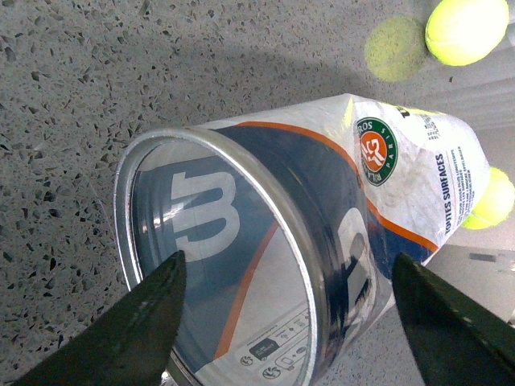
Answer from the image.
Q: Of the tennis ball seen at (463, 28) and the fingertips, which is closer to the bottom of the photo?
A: the fingertips
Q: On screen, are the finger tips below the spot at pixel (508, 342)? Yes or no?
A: no
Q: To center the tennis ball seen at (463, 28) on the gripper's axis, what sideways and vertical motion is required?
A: right: 0.180 meters / up: 0.058 meters
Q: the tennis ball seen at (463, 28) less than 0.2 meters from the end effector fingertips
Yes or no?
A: no
